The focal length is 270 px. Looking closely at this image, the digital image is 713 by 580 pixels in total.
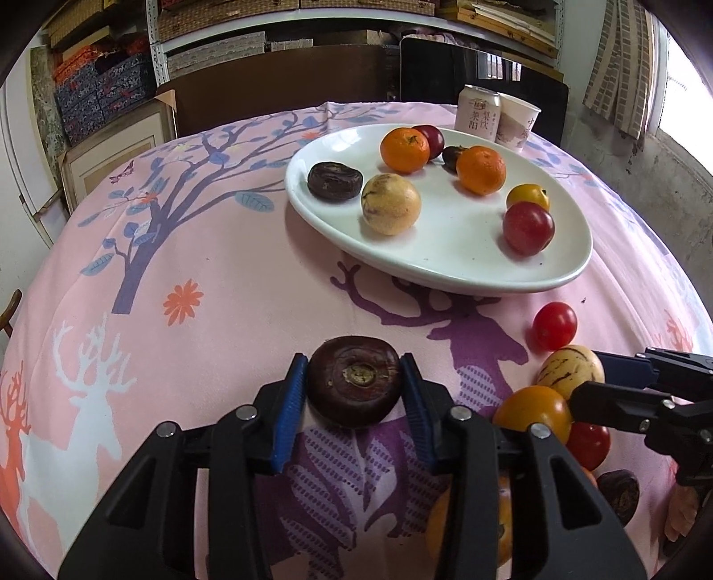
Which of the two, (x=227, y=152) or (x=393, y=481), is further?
(x=227, y=152)

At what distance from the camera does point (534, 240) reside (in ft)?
0.48

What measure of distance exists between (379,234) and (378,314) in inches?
2.39

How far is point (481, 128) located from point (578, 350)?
33.5cm

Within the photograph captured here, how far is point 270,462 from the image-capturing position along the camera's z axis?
0.06m

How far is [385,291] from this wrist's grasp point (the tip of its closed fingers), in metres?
0.05

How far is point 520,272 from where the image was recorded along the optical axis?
0.16m

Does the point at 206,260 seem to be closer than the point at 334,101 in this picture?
Yes

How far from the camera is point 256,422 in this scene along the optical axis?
0.07 meters

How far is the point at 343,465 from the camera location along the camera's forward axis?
100mm

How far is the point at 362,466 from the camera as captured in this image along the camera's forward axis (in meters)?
0.10

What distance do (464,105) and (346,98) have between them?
77.2 cm

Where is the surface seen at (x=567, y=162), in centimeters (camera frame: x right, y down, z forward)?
(35.7, -21.8, 31.1)

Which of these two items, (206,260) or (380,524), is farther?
(206,260)

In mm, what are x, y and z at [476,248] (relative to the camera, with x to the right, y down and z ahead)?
(86, -31, 174)

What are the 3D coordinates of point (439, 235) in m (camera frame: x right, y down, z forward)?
(0.060, -0.041, 0.182)

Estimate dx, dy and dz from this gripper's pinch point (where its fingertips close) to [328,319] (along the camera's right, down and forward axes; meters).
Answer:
(-0.012, -0.021, 0.015)

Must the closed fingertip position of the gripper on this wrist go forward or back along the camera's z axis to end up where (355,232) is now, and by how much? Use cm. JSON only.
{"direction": "forward", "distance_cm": 4.9}

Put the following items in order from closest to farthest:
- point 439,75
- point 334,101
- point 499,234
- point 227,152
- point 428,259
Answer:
point 428,259 < point 499,234 < point 227,152 < point 334,101 < point 439,75

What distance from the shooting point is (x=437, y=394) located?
8.7 cm

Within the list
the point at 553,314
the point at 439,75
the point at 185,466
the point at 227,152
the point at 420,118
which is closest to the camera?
the point at 185,466

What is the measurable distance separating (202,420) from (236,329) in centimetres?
5.4

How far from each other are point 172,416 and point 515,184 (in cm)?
34.2

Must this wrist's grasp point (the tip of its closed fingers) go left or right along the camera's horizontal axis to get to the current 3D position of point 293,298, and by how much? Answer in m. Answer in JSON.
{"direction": "left", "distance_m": 0.033}

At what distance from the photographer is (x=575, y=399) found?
83mm

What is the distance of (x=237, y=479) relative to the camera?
0.166 ft

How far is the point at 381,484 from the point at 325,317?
0.09 m
